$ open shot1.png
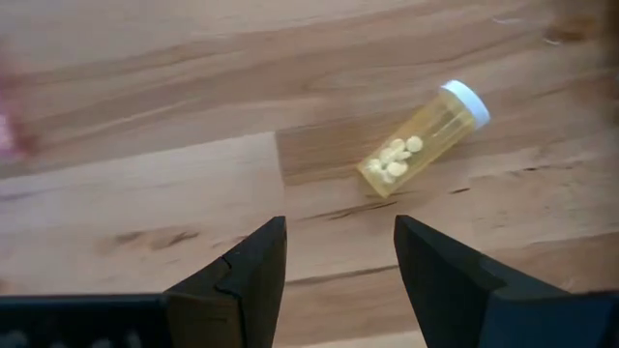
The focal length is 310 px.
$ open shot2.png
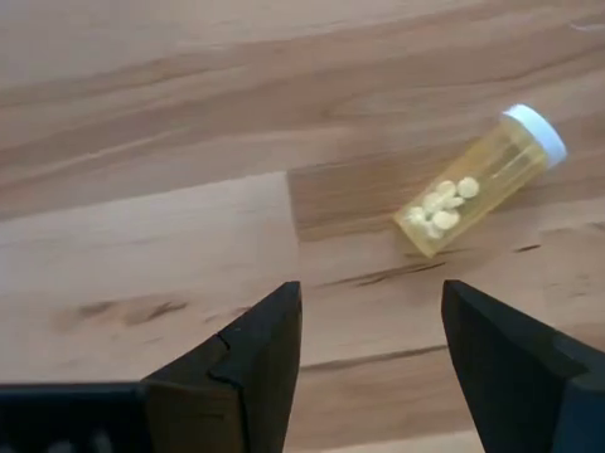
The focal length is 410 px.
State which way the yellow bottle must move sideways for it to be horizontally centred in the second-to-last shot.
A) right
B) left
B
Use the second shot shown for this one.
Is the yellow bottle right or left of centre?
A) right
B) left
A
